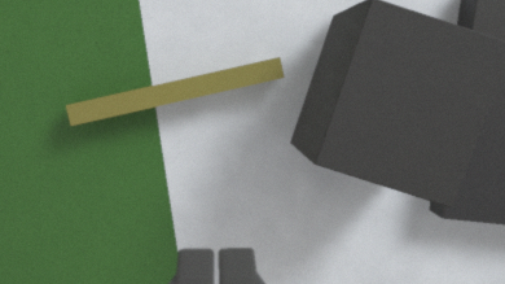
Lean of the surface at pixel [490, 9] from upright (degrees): 90
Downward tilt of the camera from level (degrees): 82
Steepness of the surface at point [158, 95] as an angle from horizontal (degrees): 0
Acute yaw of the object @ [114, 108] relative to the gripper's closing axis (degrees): 12
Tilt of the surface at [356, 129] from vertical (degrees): 90
